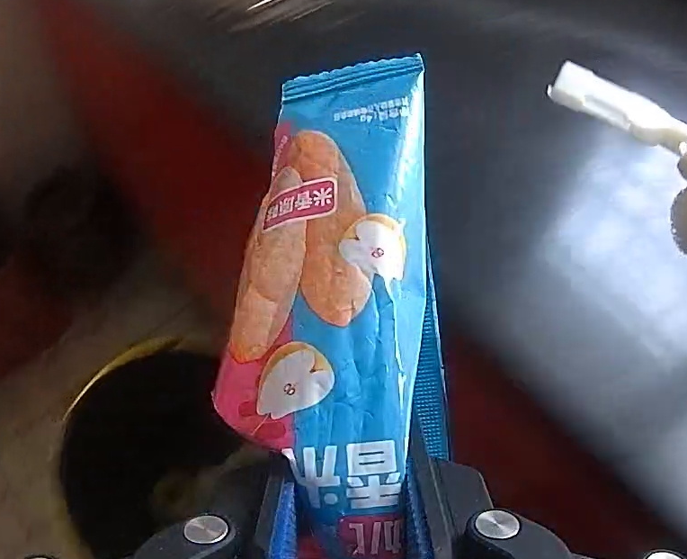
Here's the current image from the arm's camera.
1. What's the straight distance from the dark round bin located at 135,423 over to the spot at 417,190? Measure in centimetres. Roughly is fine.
about 55cm
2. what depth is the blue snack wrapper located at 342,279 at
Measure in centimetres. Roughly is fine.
about 11cm
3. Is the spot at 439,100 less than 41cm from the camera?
yes
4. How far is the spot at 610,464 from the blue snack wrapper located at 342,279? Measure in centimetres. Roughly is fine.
about 16cm
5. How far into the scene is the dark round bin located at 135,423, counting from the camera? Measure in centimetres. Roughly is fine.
about 57cm
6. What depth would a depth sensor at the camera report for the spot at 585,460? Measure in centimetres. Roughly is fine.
about 21cm
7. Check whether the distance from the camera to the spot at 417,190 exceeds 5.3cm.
yes
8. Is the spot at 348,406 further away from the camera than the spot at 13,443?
no
